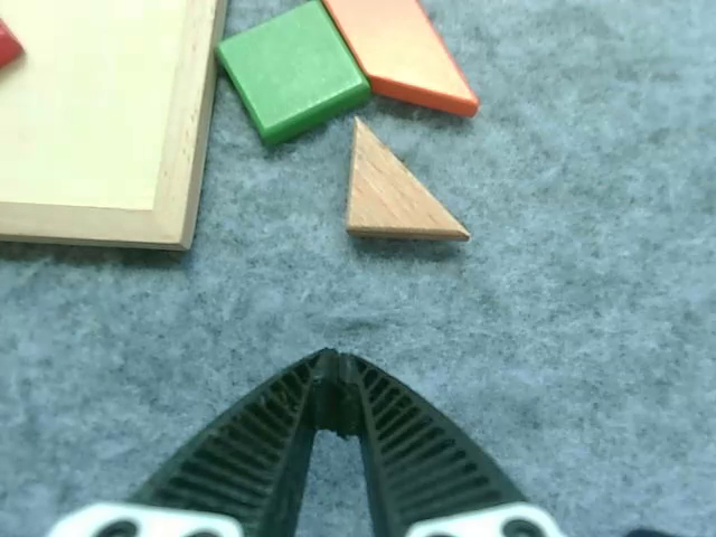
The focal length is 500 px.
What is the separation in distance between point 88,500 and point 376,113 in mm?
139

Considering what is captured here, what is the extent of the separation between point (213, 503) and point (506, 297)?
0.098 metres

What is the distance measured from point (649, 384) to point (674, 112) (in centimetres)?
8.5

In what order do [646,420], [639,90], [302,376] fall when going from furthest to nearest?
[639,90]
[646,420]
[302,376]

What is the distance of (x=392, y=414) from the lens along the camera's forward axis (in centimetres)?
10.3

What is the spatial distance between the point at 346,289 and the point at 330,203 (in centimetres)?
2.7

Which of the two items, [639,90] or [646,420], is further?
[639,90]

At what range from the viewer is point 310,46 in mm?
155

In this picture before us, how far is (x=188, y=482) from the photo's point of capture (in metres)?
0.083

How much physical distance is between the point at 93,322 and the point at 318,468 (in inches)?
3.04

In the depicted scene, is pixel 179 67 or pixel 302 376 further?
pixel 179 67

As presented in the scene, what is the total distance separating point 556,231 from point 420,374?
0.194ft

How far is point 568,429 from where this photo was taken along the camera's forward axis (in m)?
0.140

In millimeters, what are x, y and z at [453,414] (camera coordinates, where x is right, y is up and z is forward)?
(24, -41, 141)

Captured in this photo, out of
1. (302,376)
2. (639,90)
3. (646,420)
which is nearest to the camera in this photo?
(302,376)

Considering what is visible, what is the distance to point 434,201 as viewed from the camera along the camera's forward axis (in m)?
0.143

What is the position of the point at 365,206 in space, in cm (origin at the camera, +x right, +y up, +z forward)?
(-0.1, 1.8, 14.4)

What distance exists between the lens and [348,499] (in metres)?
0.137

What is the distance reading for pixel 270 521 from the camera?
78 millimetres

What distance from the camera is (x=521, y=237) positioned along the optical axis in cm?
15.1

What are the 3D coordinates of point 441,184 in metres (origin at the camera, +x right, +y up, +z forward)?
(0.022, 0.026, 0.155)

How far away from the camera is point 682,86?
0.526 ft

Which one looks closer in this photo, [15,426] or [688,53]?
[15,426]
